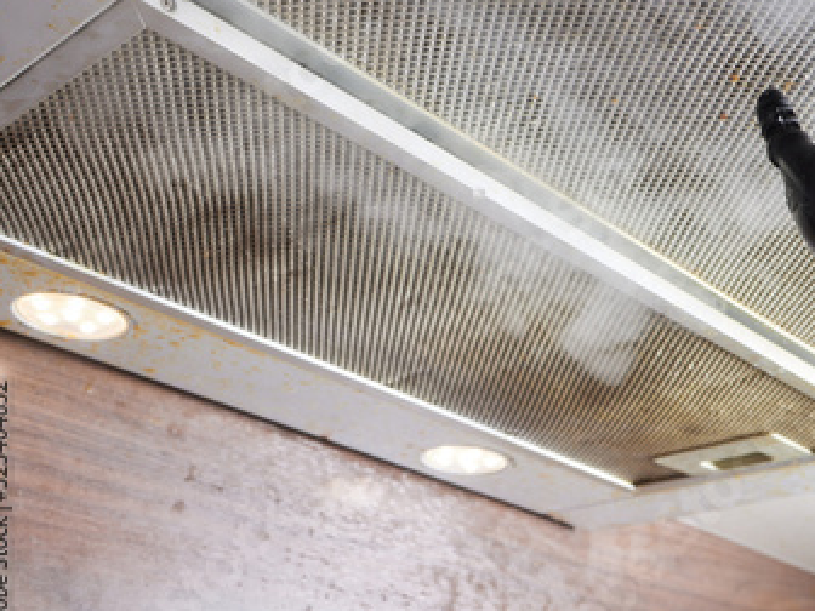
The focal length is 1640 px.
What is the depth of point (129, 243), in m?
0.763
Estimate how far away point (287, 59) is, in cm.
64.1
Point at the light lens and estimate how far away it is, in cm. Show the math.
Position in the image: (71, 316)
Edges: (13, 306), (129, 326)
Span in the image = √((129 - 13)² + (326 - 306)²) = 118 px
Actual span ≈ 6.2 cm
Depth = focal length · actual span / span in the image = 1640 · 6.2 / 118 = 86.2 cm
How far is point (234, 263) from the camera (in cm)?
77.6
